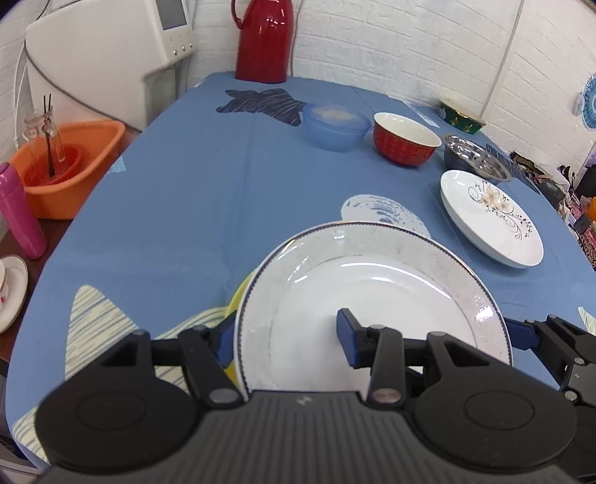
Operator: I'd like to know the distance between the spot at pixel column 306, row 182 and the spot at pixel column 195, row 39. Measure in mm.
Robot: 627 mm.
Operator: Estimate the camera's range to the spot at pixel column 94, row 265. Measure in mm.
Robot: 185 mm.
Operator: how far away is the spot at pixel column 94, row 265 from the spot at pixel column 436, row 143
Measure in mm.
Robot: 454 mm.
Operator: between the spot at pixel column 405, row 24 and the spot at pixel column 306, row 182 which is further from camera
Robot: The spot at pixel column 405, row 24.
Operator: Check if the spot at pixel column 436, row 143 is closer to camera than the spot at pixel column 203, row 261. Yes or no?
Robot: No.
